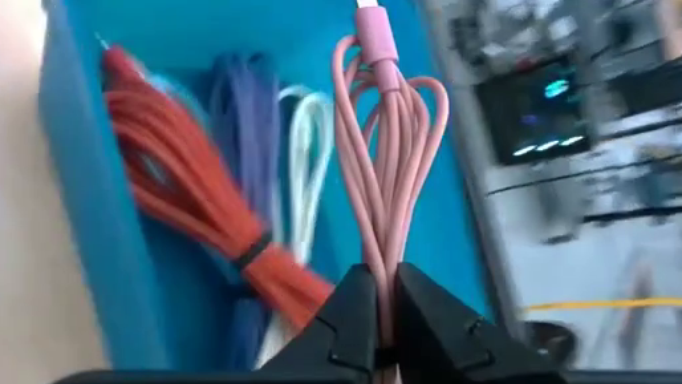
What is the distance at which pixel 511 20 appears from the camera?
2452mm

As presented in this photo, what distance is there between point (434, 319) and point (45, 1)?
109 millimetres

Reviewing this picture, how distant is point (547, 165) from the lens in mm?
2722

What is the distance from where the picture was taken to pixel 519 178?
250.3 cm

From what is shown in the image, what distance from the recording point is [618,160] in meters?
2.589

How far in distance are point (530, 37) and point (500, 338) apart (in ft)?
8.692

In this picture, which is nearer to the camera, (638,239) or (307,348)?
(307,348)

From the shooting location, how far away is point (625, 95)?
2.281 m

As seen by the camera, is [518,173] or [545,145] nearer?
[545,145]

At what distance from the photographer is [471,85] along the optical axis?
2.350 meters

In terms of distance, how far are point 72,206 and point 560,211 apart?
3051 mm

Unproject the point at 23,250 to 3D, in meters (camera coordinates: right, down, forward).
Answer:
(-0.096, 0.018, 0.127)

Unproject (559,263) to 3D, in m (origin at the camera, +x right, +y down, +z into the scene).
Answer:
(1.397, 0.459, 2.701)

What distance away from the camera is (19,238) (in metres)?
0.127

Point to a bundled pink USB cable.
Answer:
(384,166)

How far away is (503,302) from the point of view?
11.91 inches

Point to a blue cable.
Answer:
(234, 138)

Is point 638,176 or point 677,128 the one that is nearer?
point 677,128

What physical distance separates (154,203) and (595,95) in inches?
99.94
